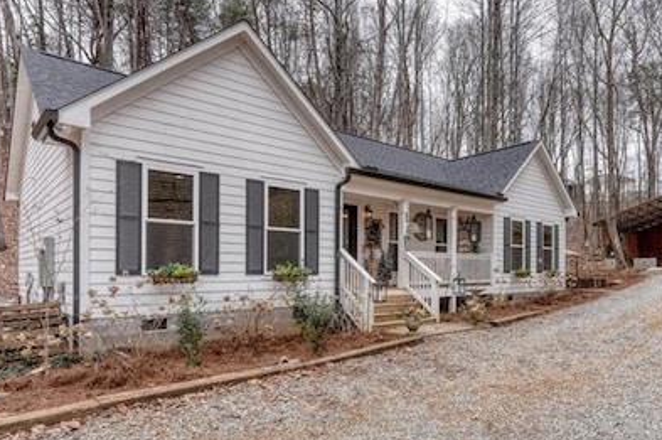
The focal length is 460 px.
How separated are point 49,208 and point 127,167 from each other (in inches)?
93.9

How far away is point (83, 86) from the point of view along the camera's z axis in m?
7.99

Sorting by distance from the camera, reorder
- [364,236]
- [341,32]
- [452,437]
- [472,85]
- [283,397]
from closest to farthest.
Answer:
[452,437], [283,397], [364,236], [341,32], [472,85]

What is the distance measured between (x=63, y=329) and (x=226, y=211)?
2736 millimetres

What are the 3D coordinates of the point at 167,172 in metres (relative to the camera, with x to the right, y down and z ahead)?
(-2.35, -0.65, 7.23)

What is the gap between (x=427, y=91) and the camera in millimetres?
26492

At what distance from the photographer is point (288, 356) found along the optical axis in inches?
262

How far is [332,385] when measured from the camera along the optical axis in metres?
5.57

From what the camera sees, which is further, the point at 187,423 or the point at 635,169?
the point at 635,169

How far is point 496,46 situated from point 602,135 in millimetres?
12341

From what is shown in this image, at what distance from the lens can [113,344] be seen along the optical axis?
6.40 metres

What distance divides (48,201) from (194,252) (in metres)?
3.04

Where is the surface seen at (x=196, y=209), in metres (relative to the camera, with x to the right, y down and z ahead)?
(-1.99, -0.11, 7.34)

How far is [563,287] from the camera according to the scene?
14149 mm

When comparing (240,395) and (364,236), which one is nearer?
(240,395)

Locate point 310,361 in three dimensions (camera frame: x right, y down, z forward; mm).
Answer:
(-264, 1998, 6396)

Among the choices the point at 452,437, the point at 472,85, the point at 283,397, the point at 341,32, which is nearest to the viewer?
the point at 452,437

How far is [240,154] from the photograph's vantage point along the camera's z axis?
791 cm

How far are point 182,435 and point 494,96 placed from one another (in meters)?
20.2

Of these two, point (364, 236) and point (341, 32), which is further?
point (341, 32)

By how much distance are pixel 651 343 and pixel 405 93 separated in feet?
54.6

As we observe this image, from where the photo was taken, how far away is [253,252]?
25.6 ft

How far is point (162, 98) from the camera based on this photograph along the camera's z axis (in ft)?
24.1
